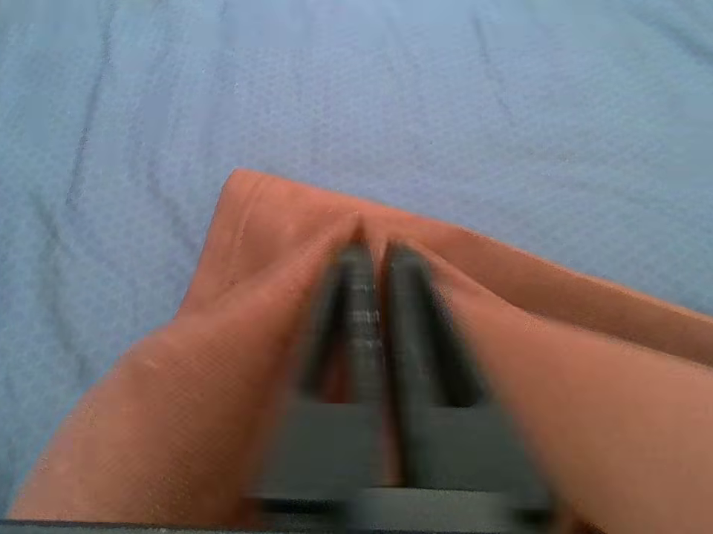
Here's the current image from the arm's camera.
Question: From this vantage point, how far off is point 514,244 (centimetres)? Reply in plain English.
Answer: Measured from the camera, point 514,244 is 23.9cm away.

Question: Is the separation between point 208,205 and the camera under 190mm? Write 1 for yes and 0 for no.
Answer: 0

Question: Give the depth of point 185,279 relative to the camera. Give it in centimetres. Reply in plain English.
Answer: Point 185,279 has a depth from the camera of 21.8cm.

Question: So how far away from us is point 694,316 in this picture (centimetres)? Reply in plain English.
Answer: Point 694,316 sits 21.7cm from the camera.

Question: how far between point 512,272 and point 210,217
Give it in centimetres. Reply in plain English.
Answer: Point 512,272 and point 210,217 are 14.7cm apart.

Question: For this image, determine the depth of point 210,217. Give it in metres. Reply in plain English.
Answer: Seen from the camera, point 210,217 lies at a depth of 0.236m.

